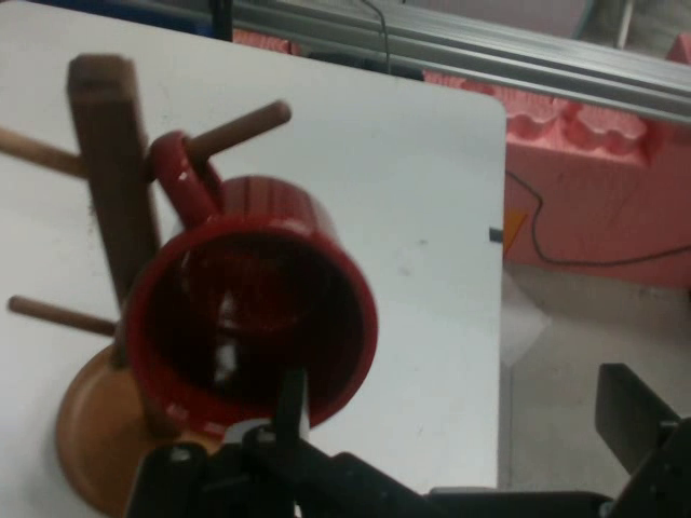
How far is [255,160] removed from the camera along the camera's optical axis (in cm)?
65.8

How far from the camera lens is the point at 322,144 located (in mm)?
682

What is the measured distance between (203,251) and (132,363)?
0.291 ft

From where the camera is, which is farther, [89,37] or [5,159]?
[89,37]

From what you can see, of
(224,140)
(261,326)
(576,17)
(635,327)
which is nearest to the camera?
(224,140)

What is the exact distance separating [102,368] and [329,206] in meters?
0.257

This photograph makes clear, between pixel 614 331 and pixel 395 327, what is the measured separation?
89.1cm

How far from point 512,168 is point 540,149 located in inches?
2.39

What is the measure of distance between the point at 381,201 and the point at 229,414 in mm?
393

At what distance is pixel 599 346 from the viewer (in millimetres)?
1275

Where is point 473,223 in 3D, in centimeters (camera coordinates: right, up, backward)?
(12.5, 3.4, -64.2)

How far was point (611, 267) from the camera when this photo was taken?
1.331m

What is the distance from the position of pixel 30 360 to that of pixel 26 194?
0.566ft

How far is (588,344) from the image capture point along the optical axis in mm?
1275

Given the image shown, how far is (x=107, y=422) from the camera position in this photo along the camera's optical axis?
1.525 feet

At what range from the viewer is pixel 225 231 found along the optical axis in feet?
0.790

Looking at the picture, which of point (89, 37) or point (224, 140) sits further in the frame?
point (89, 37)

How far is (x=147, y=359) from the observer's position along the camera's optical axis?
0.868 feet

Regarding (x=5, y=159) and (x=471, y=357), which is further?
(x=5, y=159)

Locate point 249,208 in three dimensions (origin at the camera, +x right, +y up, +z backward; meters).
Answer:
(-0.037, 0.019, -0.251)

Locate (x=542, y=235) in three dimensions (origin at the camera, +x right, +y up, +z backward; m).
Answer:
(0.383, 0.044, -1.278)

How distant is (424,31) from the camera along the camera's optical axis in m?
0.917

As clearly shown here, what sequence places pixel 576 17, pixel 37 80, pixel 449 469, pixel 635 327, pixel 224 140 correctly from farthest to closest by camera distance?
1. pixel 635 327
2. pixel 576 17
3. pixel 37 80
4. pixel 449 469
5. pixel 224 140
